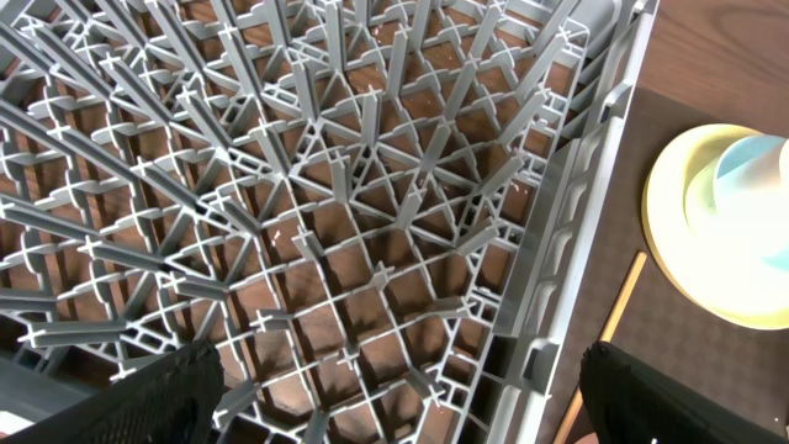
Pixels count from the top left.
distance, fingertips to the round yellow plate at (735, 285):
39.6 cm
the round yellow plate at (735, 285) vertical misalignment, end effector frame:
down 13.3 cm
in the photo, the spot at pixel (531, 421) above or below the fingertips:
below
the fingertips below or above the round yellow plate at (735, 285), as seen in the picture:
below
